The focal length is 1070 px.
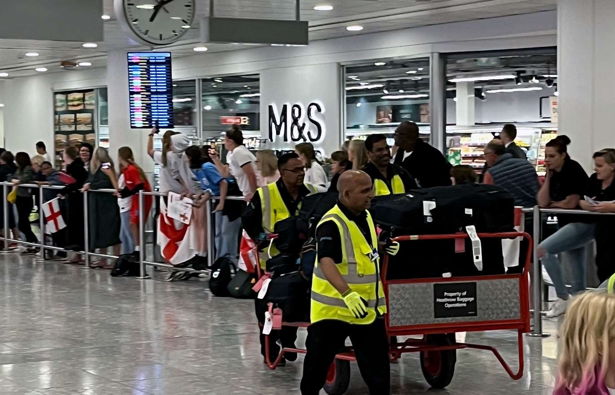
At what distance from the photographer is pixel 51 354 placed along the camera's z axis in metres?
8.68

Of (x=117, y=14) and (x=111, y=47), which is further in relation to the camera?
(x=111, y=47)

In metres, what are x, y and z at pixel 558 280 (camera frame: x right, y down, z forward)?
(2.37, 0.78, 10.08)

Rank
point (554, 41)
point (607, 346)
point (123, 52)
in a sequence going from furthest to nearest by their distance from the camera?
point (123, 52), point (554, 41), point (607, 346)

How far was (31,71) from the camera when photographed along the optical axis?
28252 mm

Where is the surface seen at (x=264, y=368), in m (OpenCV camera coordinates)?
(-0.32, 1.28, 7.96)

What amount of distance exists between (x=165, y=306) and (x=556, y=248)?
418 centimetres

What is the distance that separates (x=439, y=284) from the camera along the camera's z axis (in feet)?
21.9

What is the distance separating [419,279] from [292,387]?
4.30ft

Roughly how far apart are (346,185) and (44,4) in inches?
203

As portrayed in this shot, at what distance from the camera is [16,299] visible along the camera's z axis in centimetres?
1207

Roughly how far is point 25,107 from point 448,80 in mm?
17003

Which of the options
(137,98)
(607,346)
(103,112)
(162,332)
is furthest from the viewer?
(103,112)

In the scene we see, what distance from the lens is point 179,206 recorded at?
42.8 feet

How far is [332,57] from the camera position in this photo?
1927 cm

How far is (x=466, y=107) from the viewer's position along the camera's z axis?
1802 cm

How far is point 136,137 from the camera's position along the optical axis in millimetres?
23873

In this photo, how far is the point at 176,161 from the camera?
13.6 metres

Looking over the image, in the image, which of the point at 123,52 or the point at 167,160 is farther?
the point at 123,52

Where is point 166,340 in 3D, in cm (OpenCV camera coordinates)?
(-122, 124, 924)

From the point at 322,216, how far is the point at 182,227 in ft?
22.0

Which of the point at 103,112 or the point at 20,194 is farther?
the point at 103,112

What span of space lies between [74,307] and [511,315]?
5.95 metres
